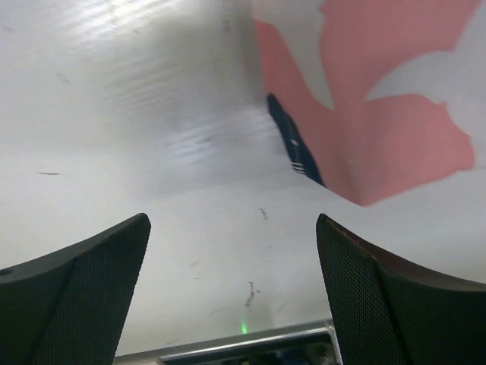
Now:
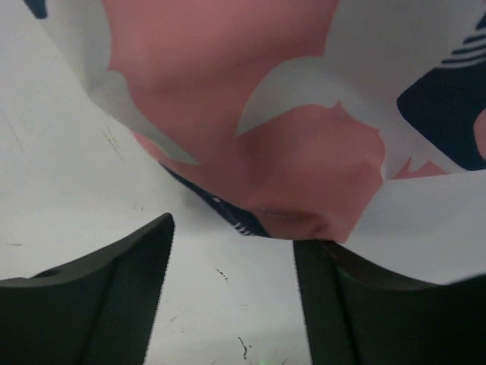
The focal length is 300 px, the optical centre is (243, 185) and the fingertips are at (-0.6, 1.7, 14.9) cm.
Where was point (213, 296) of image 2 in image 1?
[245, 237]
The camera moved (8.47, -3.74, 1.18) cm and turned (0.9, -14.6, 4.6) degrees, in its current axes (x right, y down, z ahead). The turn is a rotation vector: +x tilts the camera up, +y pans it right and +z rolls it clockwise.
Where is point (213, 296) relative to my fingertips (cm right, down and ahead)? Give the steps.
Match in image 1: (245, 237)
Lens distortion: small
Without the rotation = (245, 237) rotated by (-0.9, 14.6, -4.6) degrees = (328, 240)
Parallax in x = 328 − 213 = 115 px
Pixels from centre = 328 − 243 = 85 px
Depth = (focal length × move right − pixels from centre × move ahead) ÷ parallax = (300 × 8.47 − 85 × 1.18) ÷ 115 = (2541 − 100.3) ÷ 115 = 2440.7 ÷ 115 = 21.2 cm
Right of the camera = (x − centre x) × depth ÷ focal length = (213 − 243) × 21.2 ÷ 300 = -2.1 cm
Down from the camera = (y − centre y) × depth ÷ focal length = (296 − 185) × 21.2 ÷ 300 = 7.8 cm
From the fingertips = (right, down, depth) − fingertips = (-2.1, 7.8, 21.2) − (-0.6, 1.7, 14.9) = (-1.5, 6.1, 6.3) cm
Would the fingertips close on that exact spot? no
